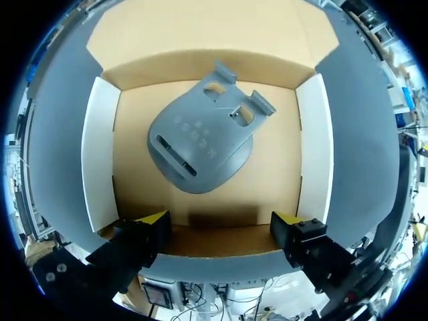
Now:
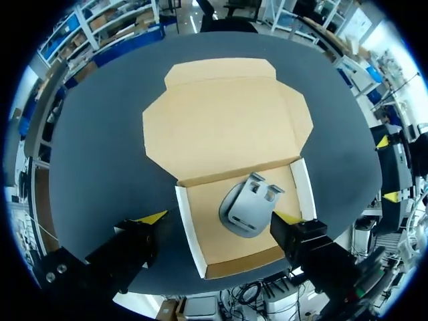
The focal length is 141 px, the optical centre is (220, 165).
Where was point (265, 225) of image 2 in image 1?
[221, 176]
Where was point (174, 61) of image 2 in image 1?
out of view
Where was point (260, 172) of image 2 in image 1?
[240, 83]
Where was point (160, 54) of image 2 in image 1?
out of view
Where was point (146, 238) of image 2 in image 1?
on the gripper
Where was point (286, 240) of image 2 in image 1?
on the gripper
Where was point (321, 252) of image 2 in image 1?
on the gripper
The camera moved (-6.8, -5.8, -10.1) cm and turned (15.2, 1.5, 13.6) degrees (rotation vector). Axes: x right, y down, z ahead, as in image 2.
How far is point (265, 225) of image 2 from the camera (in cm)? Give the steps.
In image 1: (221, 176)
Lens distortion: too large to triangulate
Estimated depth ≈ 20.6 cm
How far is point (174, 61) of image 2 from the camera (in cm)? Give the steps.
In image 1: out of view, so can't triangulate
Estimated depth ≈ 28.4 cm
